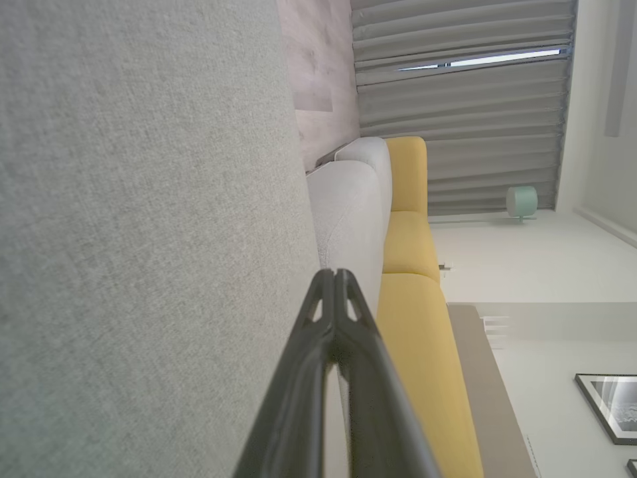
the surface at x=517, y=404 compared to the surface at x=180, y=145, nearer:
The surface at x=180, y=145
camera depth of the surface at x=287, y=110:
0.33 m
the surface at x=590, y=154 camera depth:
3.06 m
